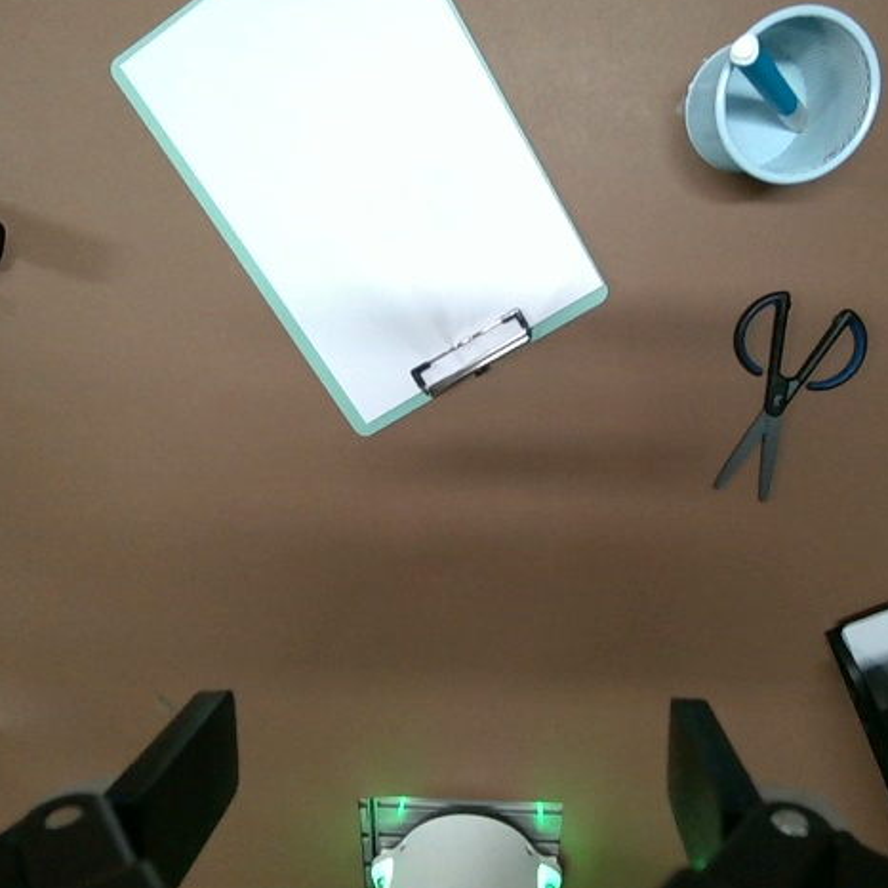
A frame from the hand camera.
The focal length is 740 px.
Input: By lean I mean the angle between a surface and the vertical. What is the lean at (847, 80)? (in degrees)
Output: 2
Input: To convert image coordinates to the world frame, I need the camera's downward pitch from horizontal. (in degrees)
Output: 70
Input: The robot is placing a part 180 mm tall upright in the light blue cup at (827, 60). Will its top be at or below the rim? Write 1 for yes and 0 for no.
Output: 0
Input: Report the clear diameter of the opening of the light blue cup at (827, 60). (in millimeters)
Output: 82
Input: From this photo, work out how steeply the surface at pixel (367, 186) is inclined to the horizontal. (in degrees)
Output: 0
